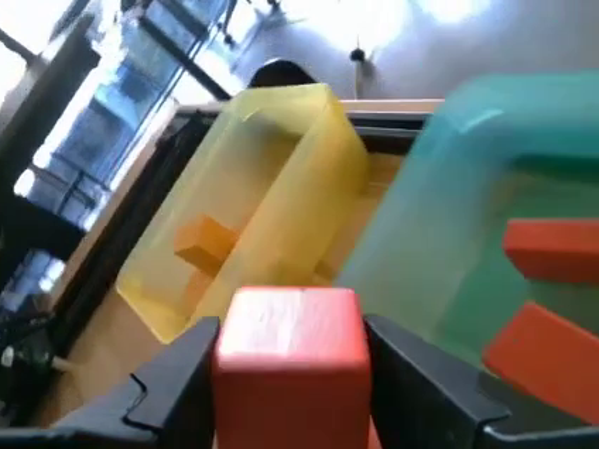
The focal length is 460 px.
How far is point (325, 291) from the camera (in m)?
0.11
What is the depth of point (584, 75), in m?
0.17
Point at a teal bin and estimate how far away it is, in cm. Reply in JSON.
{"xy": [554, 156], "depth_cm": 21.7}
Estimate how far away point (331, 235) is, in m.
0.31
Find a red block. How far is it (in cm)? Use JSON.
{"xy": [293, 374], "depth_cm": 8.3}
